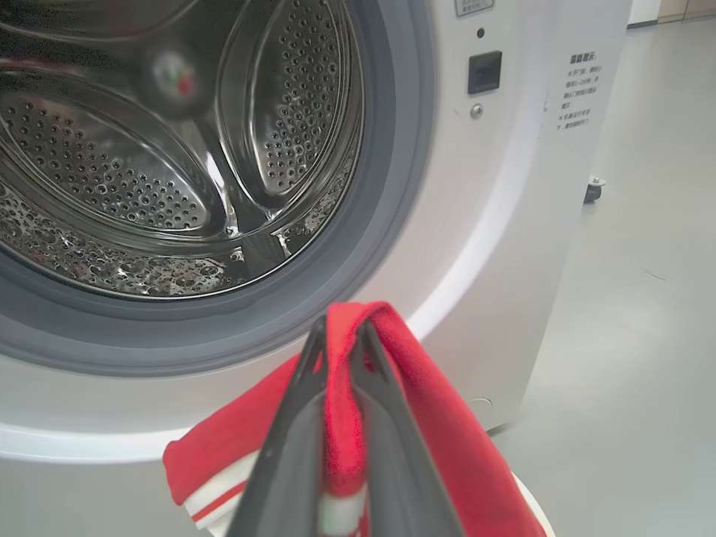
The z-distance from the camera to the point at (573, 85) is 22.5 cm.
The depth at the point at (118, 424) is 25.8 cm.
The camera sees the point at (13, 388) at a depth of 21.3 cm.
The range from the camera to the point at (424, 247) is 27.2 cm.
From where the picture was taken, the point at (391, 221) is about 25.2 cm away.
In the real scene, the point at (424, 247) and the point at (391, 221) are separated by 3.7 cm, point to point.
